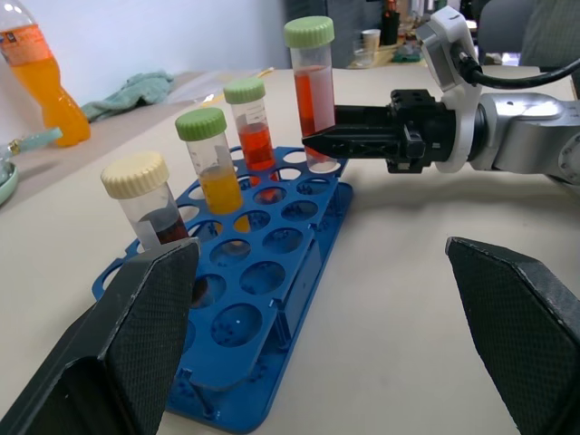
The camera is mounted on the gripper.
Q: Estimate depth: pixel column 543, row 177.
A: 32.4 centimeters
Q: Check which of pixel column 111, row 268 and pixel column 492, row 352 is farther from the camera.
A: pixel column 111, row 268
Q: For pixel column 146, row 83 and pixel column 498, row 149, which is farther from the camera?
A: pixel column 146, row 83
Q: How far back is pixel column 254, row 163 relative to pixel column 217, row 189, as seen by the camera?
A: 6.0 centimeters
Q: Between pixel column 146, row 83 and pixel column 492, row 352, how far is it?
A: 79.6 centimeters
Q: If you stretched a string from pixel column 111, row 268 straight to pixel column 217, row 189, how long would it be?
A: 9.1 centimeters
